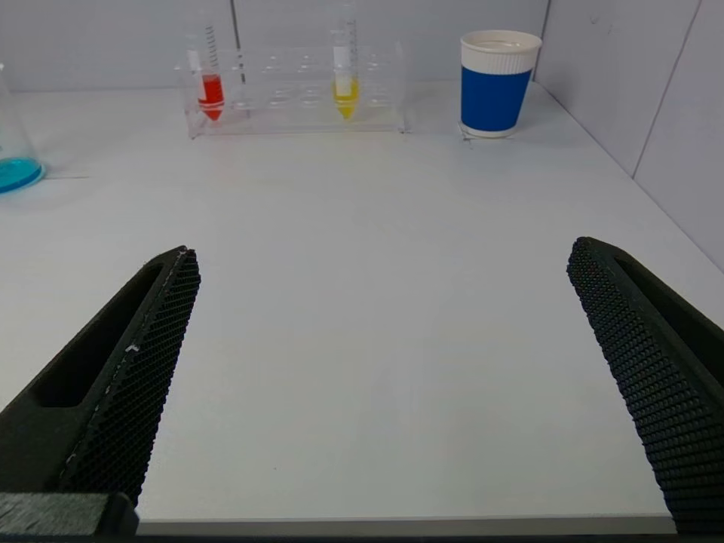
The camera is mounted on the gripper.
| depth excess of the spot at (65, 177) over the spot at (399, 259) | 10.7 centimetres |
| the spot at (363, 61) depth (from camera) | 56.7 centimetres |
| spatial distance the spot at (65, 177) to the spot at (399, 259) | 33.9 centimetres |
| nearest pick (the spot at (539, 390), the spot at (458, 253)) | the spot at (539, 390) |
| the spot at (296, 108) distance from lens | 53.4 centimetres |
